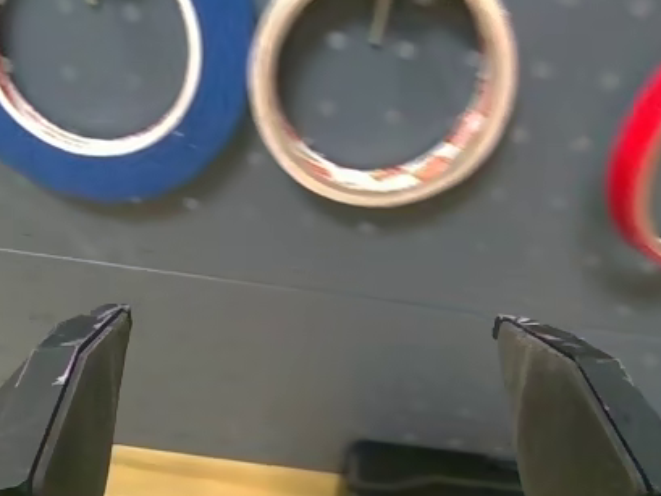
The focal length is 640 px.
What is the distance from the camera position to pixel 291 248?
280 millimetres

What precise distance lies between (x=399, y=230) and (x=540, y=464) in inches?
6.77

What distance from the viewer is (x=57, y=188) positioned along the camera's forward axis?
246 millimetres

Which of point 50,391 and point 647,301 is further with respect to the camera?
point 647,301

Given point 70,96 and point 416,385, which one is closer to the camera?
point 70,96

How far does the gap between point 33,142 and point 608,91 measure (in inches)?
8.37

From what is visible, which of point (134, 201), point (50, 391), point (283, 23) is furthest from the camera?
point (134, 201)

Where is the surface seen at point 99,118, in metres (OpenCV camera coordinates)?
(-0.088, -0.049, 0.242)

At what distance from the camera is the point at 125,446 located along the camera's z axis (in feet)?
1.17

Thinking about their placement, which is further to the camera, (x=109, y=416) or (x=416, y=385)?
(x=416, y=385)

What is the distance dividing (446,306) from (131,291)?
0.15 meters

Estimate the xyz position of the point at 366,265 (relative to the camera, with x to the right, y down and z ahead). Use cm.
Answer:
(1.5, 0.8, 28.6)

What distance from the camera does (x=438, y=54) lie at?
0.23m

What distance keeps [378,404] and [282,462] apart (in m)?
0.07

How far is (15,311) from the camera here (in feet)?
0.98

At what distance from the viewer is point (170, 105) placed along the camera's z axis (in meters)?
0.24

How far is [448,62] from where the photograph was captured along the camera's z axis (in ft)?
0.76

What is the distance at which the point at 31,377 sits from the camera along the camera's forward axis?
8.7 cm

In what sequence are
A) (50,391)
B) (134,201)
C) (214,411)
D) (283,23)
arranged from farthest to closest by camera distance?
(214,411) → (134,201) → (283,23) → (50,391)

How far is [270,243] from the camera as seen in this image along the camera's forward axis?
0.28 m

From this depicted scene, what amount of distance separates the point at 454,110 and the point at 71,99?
141 mm

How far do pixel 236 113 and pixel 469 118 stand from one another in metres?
0.08

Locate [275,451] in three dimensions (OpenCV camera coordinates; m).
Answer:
(-0.031, 0.115, 0.355)
